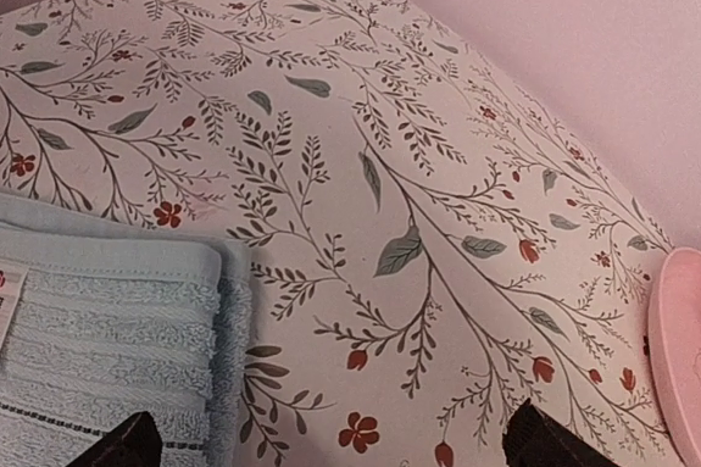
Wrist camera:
Q1. Pulling the pink plate seen at x=683, y=306 to centre it in the picture: is the leading edge its left or right side?
A1. left

Q2. To put the pink plate seen at x=683, y=306 at the image centre by sliding the object itself, should it move left or right?
A2. left

Q3. Drag the towel seen at x=133, y=318 horizontally toward the nearest side edge of the frame. Which of its sides is at the front, right or left?
A3. left

